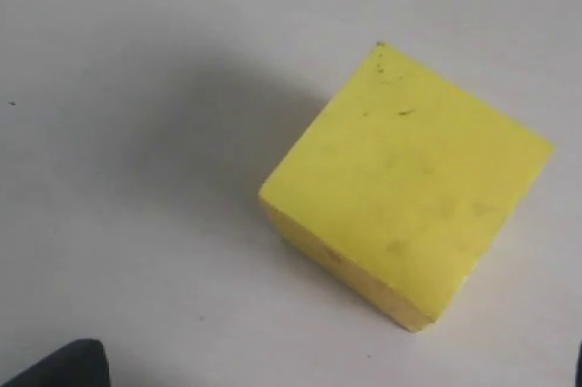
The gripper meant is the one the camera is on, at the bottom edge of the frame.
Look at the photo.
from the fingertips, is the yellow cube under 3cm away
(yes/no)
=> No
